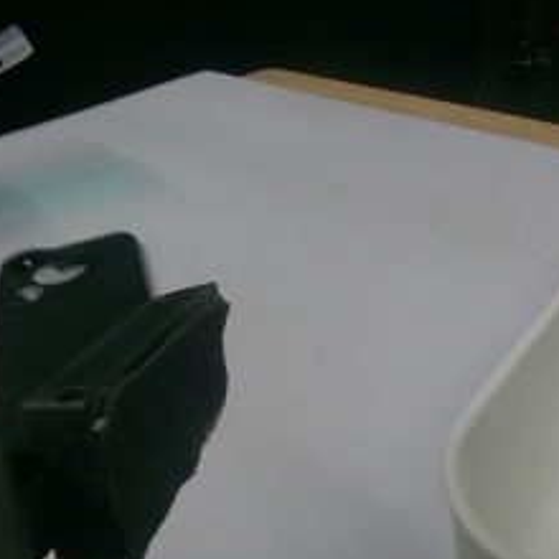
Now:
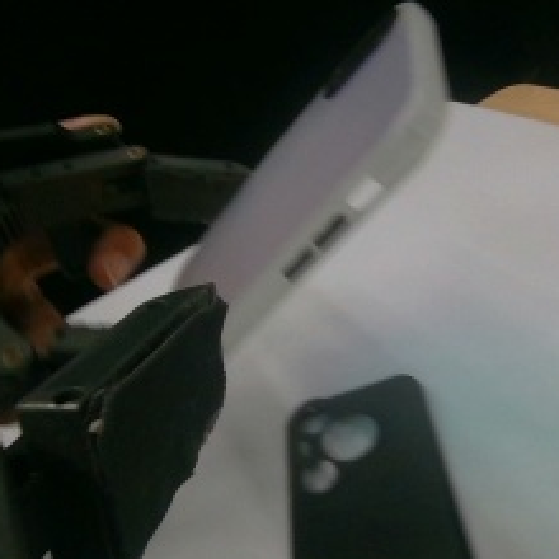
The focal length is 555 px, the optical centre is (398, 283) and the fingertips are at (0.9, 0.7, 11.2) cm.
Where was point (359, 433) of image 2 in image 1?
[69, 269]
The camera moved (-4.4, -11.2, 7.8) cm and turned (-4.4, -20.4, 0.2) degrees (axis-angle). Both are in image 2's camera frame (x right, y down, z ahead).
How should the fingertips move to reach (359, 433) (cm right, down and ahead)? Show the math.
Same point in image 1: (69, 269)
Lens distortion: small
With the camera's turn undone = (69, 269) rotated by (4.4, 20.4, -0.2) degrees = (297, 231)
Shift in y = 231 - 433 = -202 px
Pixels from centre = 231 - 283 = -52 px
Depth = (focal length * move down - pixels from centre * move ahead) / shift = (555 * (-11.2) - (-52) * 7.8) / (-202) = (-6216 - (-405.6)) / (-202) = -5810.4 / (-202) = 28.8 cm
Right of the camera = (x - centre x) * depth / focal length = (359 - 398) * 28.8 / 555 = -2.0 cm
Down from the camera = (y - centre y) * depth / focal length = (433 - 283) * 28.8 / 555 = 7.8 cm
Offset = (right, down, depth) - fingertips = (-2.0, 7.8, 28.8) - (0.9, 0.7, 11.2) = (-2.9, 7.1, 17.6) cm
Between the fingers? no
